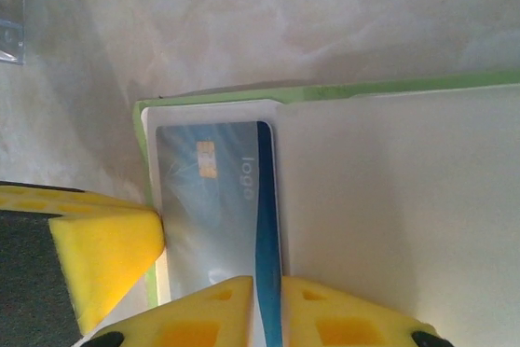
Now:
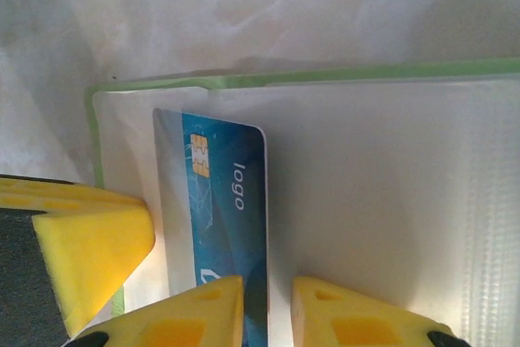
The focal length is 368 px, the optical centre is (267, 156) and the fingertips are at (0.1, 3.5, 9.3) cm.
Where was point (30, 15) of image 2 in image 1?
[72, 25]
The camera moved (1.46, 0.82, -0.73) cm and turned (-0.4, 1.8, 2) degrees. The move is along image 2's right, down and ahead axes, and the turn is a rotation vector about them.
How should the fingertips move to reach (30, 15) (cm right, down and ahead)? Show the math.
Same point in image 1: (72, 25)
Lens distortion: small
Without the rotation = (72, 25) rotated by (0.4, -1.8, -2) degrees = (52, 27)
Shift in x = 52 − 30 = 22 px
Pixels from centre = 52 − 267 = -215 px
Depth = (focal length × move right − pixels from centre × move ahead) ÷ shift = (368 × 1.46 − (-215) × (-0.73)) ÷ 22 = (537.28 − 156.95) ÷ 22 = 380.33 ÷ 22 = 17.3 cm
Right of the camera ≈ -11.3 cm
Down from the camera ≈ -6.7 cm
Offset = (right, down, depth) − fingertips = (-11.3, -6.7, 17.3) − (0.1, 3.5, 9.3) = (-11.4, -10.2, 8.0) cm
Between the fingers? no
